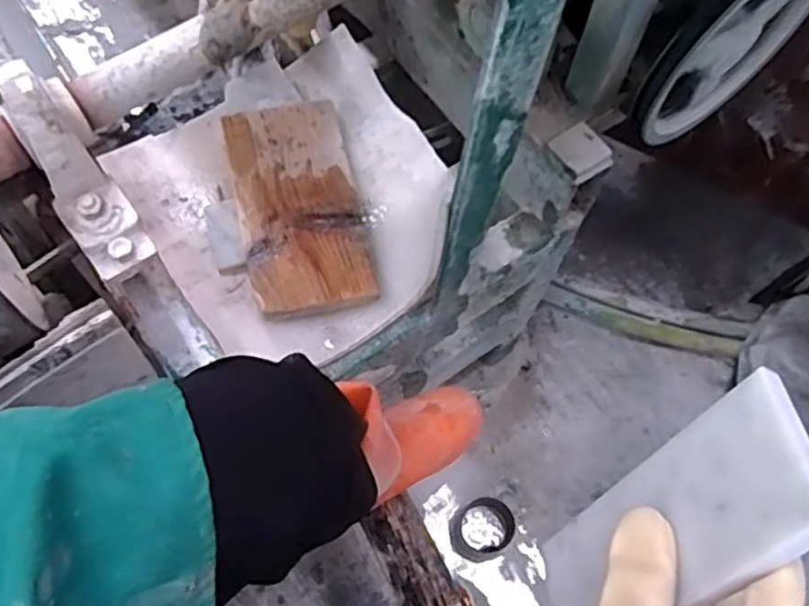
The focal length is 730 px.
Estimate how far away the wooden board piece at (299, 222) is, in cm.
76.5
